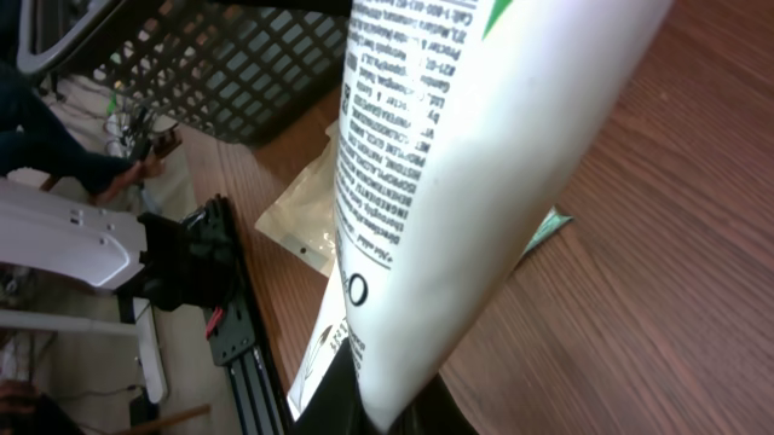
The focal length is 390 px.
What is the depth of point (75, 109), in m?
3.313
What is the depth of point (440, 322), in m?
0.065
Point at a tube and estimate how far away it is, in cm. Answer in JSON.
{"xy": [448, 157], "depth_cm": 5.7}
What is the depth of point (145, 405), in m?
1.829
